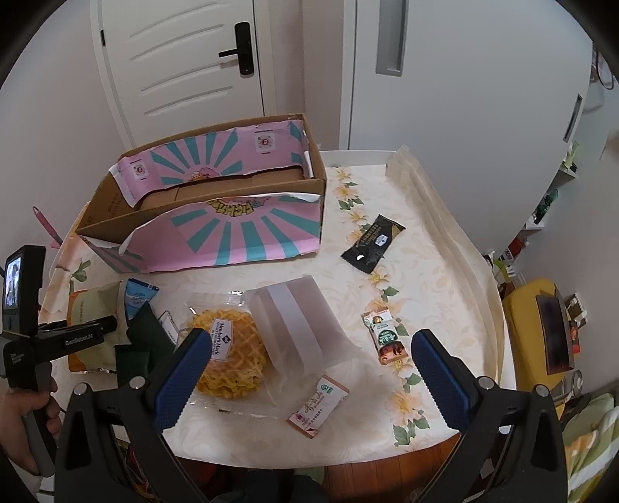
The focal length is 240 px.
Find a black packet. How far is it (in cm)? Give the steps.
Position in the image: (368, 250)
Opposite edges: (363, 234), (385, 251)
Size in the image = √((385 − 363)² + (251 − 234)²) = 28 px
True size ≈ 3.4 cm
Depth = focal length × true size / size in the image = 240 × 3.4 / 28 = 29.1 cm
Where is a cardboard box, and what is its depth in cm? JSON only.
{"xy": [108, 222], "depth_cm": 18.6}
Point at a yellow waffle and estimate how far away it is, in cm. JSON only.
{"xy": [237, 376], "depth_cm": 17.6}
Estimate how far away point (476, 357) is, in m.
0.194
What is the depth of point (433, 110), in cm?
32.0
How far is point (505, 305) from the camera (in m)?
0.609
